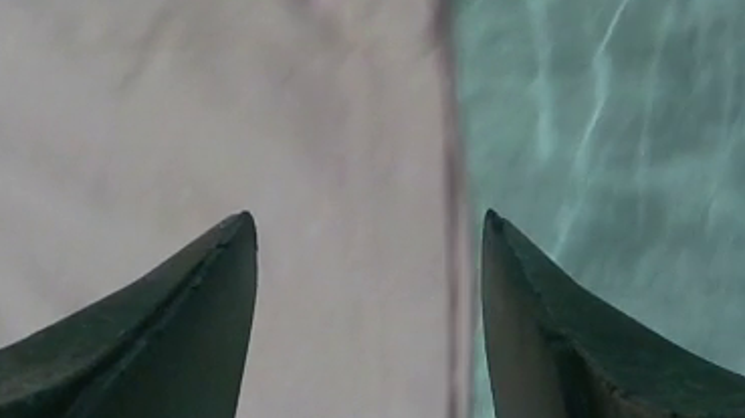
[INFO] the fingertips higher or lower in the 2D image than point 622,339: Higher.
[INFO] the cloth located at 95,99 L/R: Left.
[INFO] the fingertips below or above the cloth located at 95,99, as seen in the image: Below.
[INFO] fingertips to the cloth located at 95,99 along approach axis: 79 mm.
